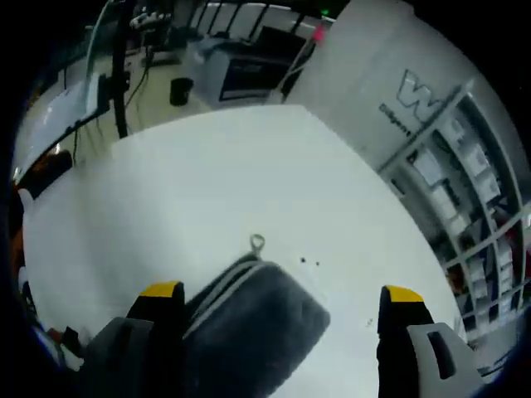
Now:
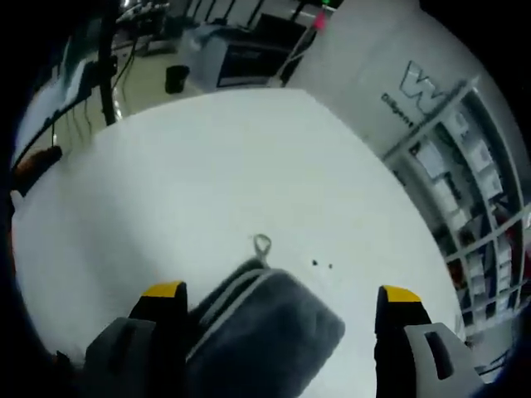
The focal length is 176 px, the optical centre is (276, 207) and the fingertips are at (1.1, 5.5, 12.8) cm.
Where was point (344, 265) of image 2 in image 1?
[331, 264]
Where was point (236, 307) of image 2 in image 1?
[229, 295]
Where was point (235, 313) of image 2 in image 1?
[227, 300]
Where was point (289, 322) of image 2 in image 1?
[278, 312]
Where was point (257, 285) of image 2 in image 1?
[249, 275]
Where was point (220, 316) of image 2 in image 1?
[213, 303]
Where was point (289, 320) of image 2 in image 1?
[279, 310]
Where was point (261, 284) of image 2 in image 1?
[253, 275]
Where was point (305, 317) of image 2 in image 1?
[292, 306]
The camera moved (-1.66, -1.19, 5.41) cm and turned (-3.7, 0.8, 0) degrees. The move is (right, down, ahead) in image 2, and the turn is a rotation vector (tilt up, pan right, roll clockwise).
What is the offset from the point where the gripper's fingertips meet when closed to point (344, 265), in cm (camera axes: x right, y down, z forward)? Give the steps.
Match in image 1: (331, 264)
Lens distortion: too large to triangulate
Estimated depth ≈ 29.3 cm
Right of the camera ≈ 12.5 cm
Down from the camera ≈ 10.7 cm
From the fingertips = (right, down, depth) - fingertips = (12.5, 10.7, 29.3) - (1.1, 5.5, 12.8) = (11.4, 5.2, 16.5) cm
Between the fingers? no
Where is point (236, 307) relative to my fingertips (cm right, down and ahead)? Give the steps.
Match in image 1: (229, 295)
Lens distortion: too large to triangulate
Estimated depth ≈ 16.4 cm
Right of the camera ≈ -4.3 cm
Down from the camera ≈ 10.8 cm
From the fingertips = (right, down, depth) - fingertips = (-4.3, 10.8, 16.4) - (1.1, 5.5, 12.8) = (-5.4, 5.3, 3.6) cm
Between the fingers? no
